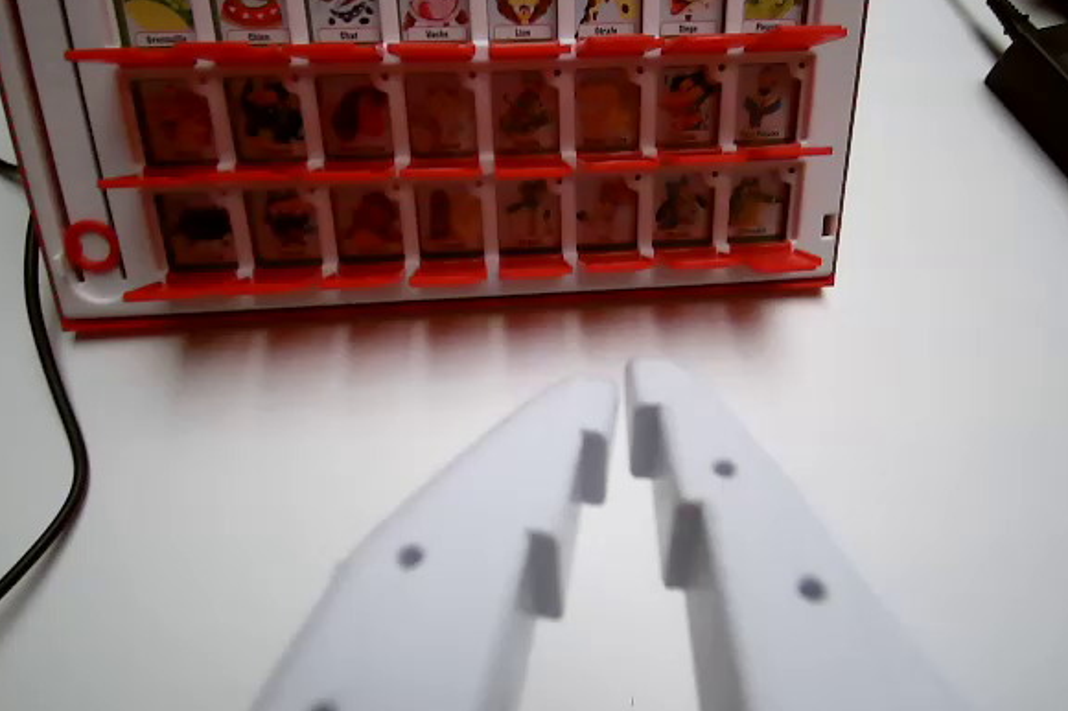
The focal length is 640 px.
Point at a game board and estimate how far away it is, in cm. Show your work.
Pixel: (824, 107)
Edge pixels: (4, 110), (855, 110)
Size in pixels = 855 − 4 = 851 px
Physical size ≈ 30.7 cm
Distance from the camera = focal length × physical size ÷ size in pixels = 640 × 30.7 ÷ 851 = 23.1 cm
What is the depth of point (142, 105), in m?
0.23
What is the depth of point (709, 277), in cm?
26.4
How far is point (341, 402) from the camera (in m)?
0.24
